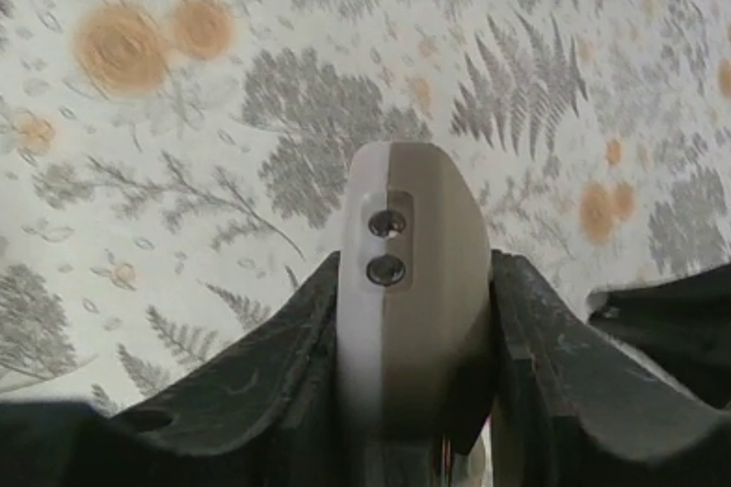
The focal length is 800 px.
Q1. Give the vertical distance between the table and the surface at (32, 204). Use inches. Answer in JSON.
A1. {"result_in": 0.0}

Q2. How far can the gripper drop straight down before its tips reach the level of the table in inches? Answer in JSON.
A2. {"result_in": 8.6}

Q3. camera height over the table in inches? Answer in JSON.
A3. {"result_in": 12.7}

